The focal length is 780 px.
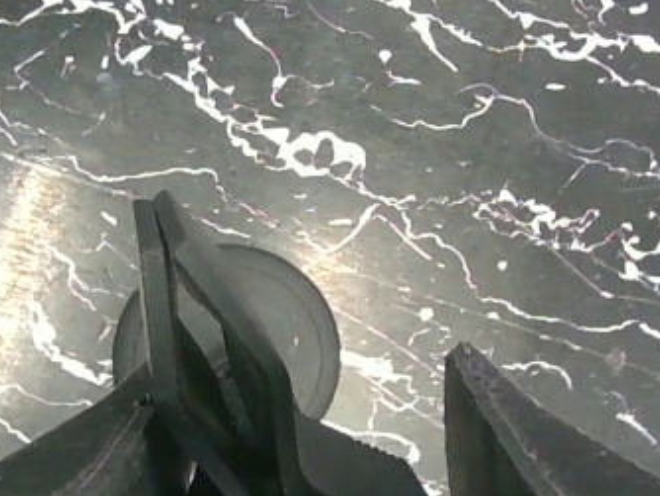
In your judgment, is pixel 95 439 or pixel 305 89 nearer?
pixel 95 439

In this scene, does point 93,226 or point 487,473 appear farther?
point 93,226

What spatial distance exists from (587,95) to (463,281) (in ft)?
0.410

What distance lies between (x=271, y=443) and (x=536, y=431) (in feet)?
0.138

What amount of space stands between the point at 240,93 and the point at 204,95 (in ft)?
0.059

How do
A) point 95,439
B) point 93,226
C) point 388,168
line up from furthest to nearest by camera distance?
point 388,168
point 93,226
point 95,439

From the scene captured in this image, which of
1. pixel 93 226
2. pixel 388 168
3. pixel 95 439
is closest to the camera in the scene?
pixel 95 439

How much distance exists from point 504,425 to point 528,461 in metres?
0.012

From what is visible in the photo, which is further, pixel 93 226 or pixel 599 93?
pixel 599 93

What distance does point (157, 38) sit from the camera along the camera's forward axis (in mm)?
389

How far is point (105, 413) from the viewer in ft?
0.344

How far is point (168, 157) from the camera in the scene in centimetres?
38.6

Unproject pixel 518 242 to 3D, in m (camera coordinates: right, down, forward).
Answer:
(0.100, -0.003, 0.411)

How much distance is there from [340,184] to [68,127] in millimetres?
137

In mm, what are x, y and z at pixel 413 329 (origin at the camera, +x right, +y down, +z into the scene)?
(43, 42, 399)

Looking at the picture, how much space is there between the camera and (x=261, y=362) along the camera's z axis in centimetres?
12.1

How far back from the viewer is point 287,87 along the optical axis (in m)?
0.398

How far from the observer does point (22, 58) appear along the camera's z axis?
0.379 metres

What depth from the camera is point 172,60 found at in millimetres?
390

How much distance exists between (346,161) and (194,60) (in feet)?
0.301

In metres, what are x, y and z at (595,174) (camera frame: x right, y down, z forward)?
(0.145, -0.040, 0.421)

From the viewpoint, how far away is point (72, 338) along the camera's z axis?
0.372 metres

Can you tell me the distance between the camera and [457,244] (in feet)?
1.332
